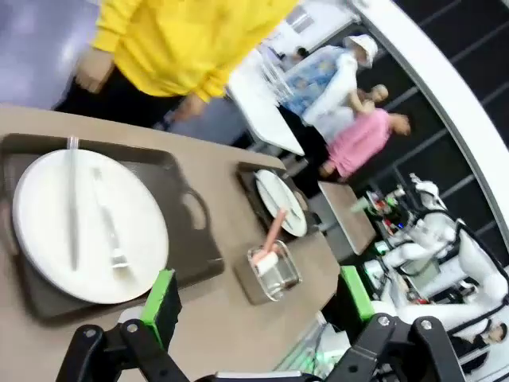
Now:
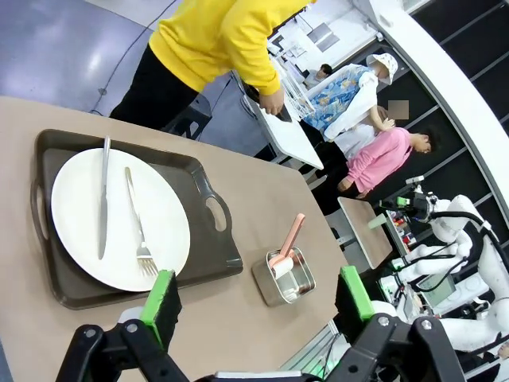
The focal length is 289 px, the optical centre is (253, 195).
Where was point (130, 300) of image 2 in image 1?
[107, 313]
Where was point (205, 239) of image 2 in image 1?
[184, 238]
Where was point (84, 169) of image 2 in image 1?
[49, 174]
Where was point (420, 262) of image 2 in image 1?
[404, 246]
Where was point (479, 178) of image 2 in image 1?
[461, 160]
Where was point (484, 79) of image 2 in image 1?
[465, 61]
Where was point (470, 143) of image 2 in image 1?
[450, 124]
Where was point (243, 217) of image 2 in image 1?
[223, 212]
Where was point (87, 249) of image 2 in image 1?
[60, 261]
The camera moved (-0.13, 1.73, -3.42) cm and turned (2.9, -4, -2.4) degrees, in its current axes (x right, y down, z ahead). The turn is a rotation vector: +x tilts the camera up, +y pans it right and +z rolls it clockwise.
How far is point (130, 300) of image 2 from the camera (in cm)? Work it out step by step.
Same point in image 1: (107, 313)
Lens distortion: too large to triangulate
Estimated depth ≈ 38.2 cm
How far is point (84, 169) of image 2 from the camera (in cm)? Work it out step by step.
Same point in image 1: (49, 174)
Lens distortion: too large to triangulate
Estimated depth ≈ 41.2 cm
